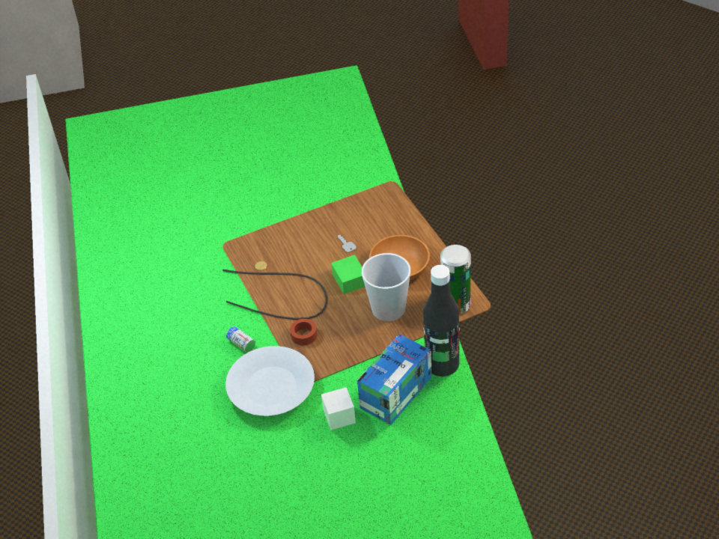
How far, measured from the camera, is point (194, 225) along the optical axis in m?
2.389

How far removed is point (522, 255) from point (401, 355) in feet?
4.775

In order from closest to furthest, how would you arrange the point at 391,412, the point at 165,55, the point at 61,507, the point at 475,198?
1. the point at 61,507
2. the point at 391,412
3. the point at 475,198
4. the point at 165,55

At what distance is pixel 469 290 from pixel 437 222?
1391 millimetres

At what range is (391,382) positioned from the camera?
1.983 meters

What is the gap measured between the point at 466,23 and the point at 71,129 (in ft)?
6.151

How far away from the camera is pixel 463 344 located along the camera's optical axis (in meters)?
3.196

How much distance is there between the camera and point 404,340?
6.709 feet

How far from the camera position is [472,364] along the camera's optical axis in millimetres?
3146

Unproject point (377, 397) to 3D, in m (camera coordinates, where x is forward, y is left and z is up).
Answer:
(1.987, -0.029, -0.212)

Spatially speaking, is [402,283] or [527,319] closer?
[402,283]

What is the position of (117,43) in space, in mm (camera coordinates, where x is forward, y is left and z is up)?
(4273, 858, 805)

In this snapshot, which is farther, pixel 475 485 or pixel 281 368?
pixel 281 368

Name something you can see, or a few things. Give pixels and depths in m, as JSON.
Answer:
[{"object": "key", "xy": [347, 245], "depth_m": 2.314}, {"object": "box", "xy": [395, 379], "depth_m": 1.987}]

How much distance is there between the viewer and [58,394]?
2.020 m

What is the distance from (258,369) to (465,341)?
1.186 meters

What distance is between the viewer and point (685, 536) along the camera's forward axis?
2.754 m

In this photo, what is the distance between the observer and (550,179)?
11.902 feet
